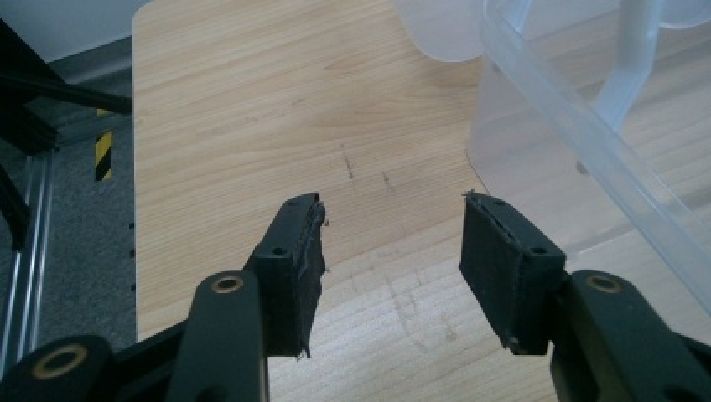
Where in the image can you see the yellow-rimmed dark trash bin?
yellow-rimmed dark trash bin not visible
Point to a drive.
can't see any drive
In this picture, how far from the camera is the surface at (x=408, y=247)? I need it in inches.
8.5 inches
